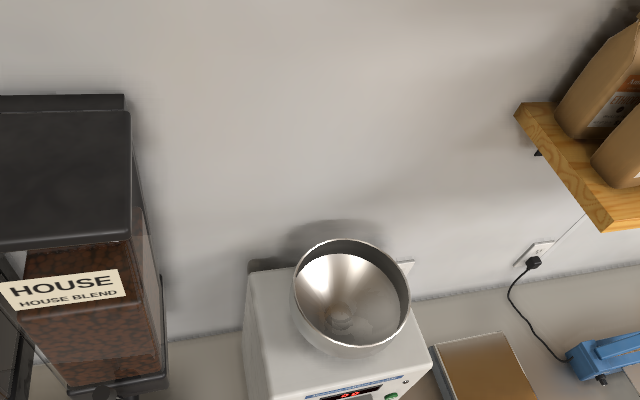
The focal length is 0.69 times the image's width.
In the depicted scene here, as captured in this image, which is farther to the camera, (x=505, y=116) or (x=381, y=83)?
(x=505, y=116)

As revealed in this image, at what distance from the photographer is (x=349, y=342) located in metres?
0.759

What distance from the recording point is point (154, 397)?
39.90 inches

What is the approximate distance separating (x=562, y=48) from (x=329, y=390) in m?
0.642

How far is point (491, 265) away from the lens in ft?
4.052

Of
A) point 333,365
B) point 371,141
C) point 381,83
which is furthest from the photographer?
point 333,365

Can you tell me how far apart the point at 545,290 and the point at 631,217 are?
88.9cm

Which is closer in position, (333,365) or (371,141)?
(371,141)

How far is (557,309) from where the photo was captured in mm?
1358

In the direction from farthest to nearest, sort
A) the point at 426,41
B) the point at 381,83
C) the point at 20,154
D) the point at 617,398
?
the point at 617,398 → the point at 381,83 → the point at 426,41 → the point at 20,154

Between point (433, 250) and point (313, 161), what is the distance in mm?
491

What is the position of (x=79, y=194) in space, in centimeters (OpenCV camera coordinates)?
(-23.2, -0.5, 43.1)

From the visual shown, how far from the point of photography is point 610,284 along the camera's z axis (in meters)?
1.456

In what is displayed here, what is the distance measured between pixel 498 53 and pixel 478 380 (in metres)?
0.816

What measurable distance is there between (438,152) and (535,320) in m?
0.820

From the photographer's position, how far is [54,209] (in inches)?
16.39

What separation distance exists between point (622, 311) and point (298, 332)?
1.157 m

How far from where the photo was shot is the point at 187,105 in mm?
569

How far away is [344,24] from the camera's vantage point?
1.749 ft

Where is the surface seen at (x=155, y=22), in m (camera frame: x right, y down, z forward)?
(-0.175, -0.188, 0.475)

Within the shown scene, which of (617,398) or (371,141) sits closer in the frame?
(371,141)

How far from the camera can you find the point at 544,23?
60.8cm

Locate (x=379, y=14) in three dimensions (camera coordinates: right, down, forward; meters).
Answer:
(0.071, -0.221, 0.534)
